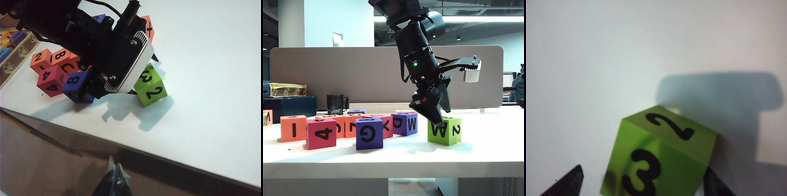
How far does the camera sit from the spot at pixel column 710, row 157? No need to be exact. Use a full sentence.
The distance from the camera to the spot at pixel column 710, row 157 comes out to 13 centimetres.

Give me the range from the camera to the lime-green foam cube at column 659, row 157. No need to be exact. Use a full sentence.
The depth at the lime-green foam cube at column 659, row 157 is 9 centimetres.

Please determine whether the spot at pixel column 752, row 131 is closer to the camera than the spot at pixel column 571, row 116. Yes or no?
yes

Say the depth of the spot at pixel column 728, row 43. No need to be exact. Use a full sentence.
The distance from the camera to the spot at pixel column 728, row 43 comes out to 12 centimetres.

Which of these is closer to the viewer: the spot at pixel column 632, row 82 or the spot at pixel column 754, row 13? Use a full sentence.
Between the spot at pixel column 754, row 13 and the spot at pixel column 632, row 82, the nearer to the camera turns out to be the spot at pixel column 754, row 13.

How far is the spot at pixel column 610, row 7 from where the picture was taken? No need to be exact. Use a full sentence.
Along the camera's viewing axis, the spot at pixel column 610, row 7 is 15 centimetres out.

